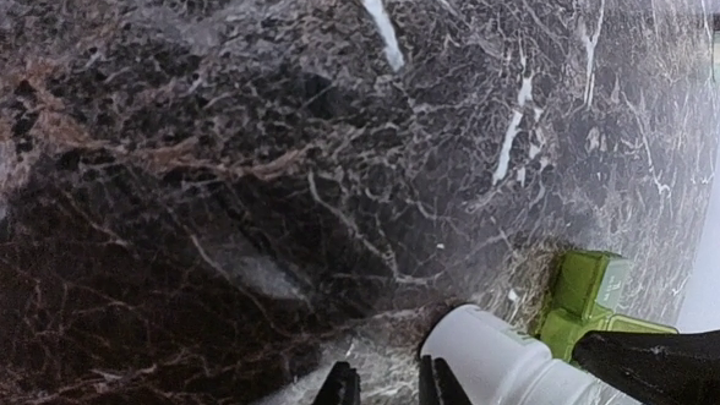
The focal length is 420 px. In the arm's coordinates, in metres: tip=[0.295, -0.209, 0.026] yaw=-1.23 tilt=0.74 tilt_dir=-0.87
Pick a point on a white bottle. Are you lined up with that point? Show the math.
White bottle: at (523, 390)
Going straight down, the gripper lands at: (353, 349)
Error right in the image ≈ 0.026 m
Error up in the image ≈ -0.008 m
Image right, in the arm's axes = (cos(yaw), sin(yaw)) = (cos(-1.23), sin(-1.23)) = (0.334, -0.942)
Image up, in the arm's axes = (-sin(yaw), cos(yaw)) = (0.942, 0.334)
Move = error right × image right + error up × image up = 0.026 × (0.334, -0.942) + (-0.008) × (0.942, 0.334) = (0.001, -0.027) m
Target = tip + move = (0.295, -0.209) + (0.001, -0.027) = (0.296, -0.236) m
Length of the move = √(0.001² + (-0.027)²) = 0.027 m
Lined up (within 0.02 m)? 0.027 ≥ 0.02, so no
